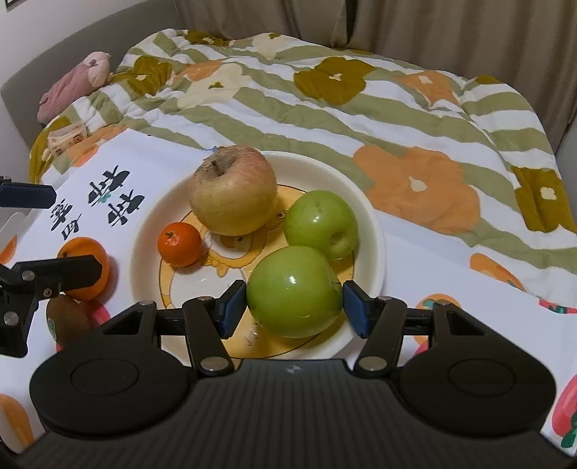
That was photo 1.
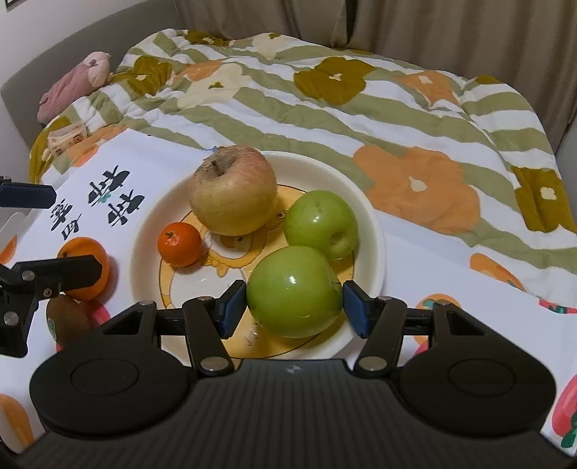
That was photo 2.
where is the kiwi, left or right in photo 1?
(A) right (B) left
(B) left
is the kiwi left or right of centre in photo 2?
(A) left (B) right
(A) left
